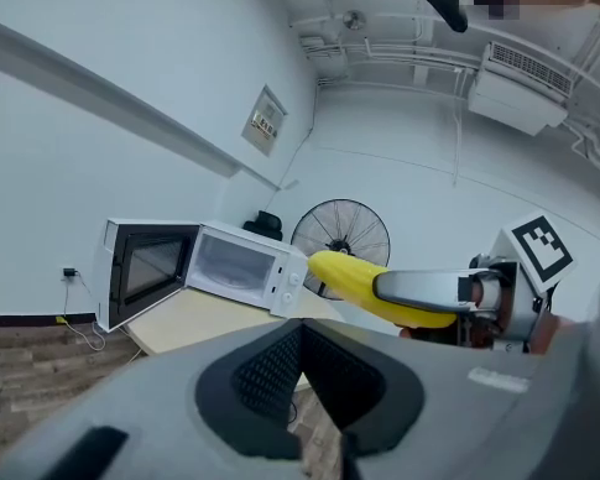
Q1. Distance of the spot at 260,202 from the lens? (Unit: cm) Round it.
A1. Somewhere near 199 cm.

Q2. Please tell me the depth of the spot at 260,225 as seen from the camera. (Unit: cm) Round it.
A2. Somewhere near 192 cm.

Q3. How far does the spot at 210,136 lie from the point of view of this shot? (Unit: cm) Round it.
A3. Roughly 117 cm.

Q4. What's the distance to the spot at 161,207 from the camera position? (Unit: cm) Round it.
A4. It's about 117 cm away.

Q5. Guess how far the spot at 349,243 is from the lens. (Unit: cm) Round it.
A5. The camera is 144 cm from the spot at 349,243.

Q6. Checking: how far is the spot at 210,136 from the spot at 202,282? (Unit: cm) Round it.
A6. My estimate is 109 cm.

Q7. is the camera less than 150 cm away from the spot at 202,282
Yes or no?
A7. yes

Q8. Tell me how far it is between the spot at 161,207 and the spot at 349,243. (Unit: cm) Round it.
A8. About 145 cm, straight-line.

